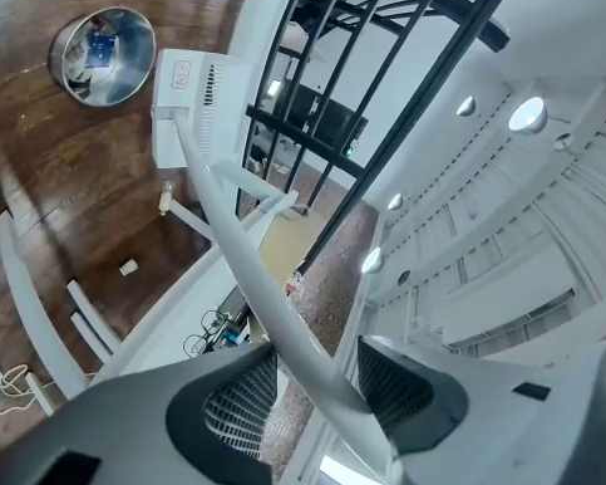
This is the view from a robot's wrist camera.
closest to lens, the spot at pixel (463, 113) or the spot at pixel (399, 160): the spot at pixel (463, 113)
estimated depth of the spot at pixel (373, 283): 4.18 m
the spot at pixel (395, 92) distance to camera: 3.68 m
the spot at pixel (382, 180) depth: 5.37 m
